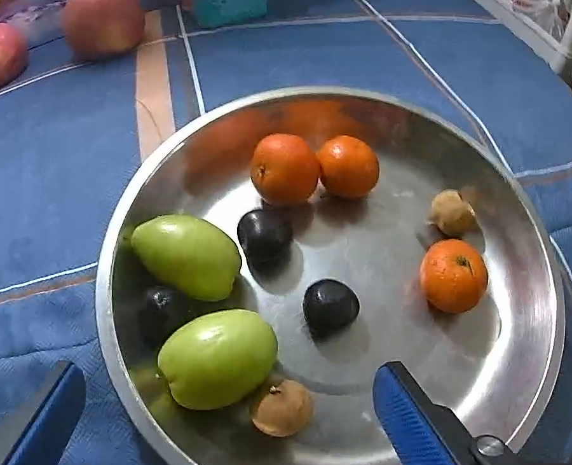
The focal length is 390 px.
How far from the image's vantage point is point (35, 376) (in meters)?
0.16

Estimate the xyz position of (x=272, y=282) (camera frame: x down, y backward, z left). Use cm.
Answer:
(2.5, -20.0, 0.7)

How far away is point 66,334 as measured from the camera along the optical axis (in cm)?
17.6

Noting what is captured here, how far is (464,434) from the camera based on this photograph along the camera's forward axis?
0.07 meters

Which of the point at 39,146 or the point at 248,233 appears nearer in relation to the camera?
the point at 248,233

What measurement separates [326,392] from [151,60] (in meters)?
0.29

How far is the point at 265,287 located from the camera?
0.20m

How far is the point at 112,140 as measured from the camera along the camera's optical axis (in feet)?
0.80

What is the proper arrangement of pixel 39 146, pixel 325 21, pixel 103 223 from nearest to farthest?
pixel 103 223
pixel 39 146
pixel 325 21

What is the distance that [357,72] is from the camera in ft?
0.96

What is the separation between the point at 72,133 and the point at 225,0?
18.6cm

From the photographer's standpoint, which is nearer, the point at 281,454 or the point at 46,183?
the point at 281,454

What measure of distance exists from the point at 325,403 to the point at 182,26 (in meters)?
0.35

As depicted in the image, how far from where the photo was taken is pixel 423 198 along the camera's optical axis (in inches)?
9.09

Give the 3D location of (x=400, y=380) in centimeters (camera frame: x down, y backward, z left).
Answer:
(4.0, -10.0, -3.3)

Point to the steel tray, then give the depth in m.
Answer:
[539, 331], 0.163 m

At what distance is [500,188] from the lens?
0.674 feet

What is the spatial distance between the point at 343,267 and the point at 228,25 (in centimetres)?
26.5
